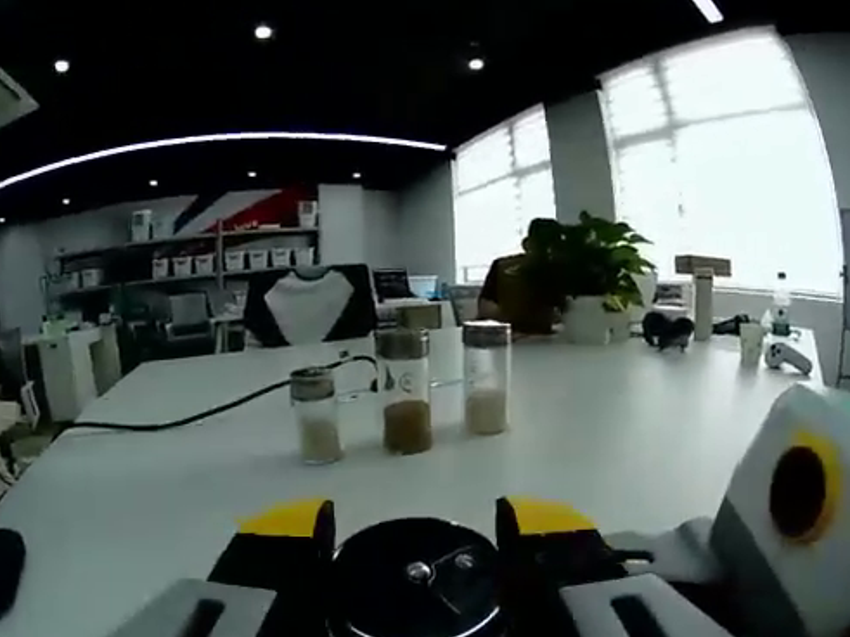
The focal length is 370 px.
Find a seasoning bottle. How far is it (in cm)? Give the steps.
Position in the image: (400, 347)
Opposite edges: (381, 392), (428, 390)
Span in pixels = √((428 − 381)² + (392 − 390)²) = 47 px
Actual span ≈ 4.6 cm
Distance from the camera = focal length × actual span ÷ span in pixels = 370 × 4.6 ÷ 47 = 36.2 cm
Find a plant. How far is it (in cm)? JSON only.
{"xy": [589, 257], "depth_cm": 89.3}
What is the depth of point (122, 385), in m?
0.62
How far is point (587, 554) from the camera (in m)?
0.07
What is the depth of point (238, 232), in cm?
442.9
